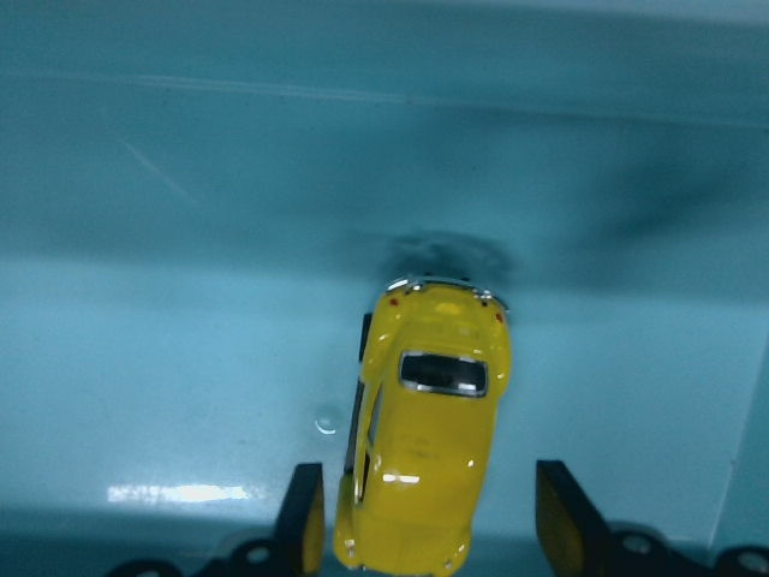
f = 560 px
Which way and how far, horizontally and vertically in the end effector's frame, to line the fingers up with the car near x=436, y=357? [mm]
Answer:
Right by 3 mm, then up by 37 mm.
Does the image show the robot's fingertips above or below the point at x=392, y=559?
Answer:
Above.
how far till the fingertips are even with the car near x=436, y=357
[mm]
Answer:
6 mm.
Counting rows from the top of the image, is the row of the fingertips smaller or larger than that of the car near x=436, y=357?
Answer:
Larger.
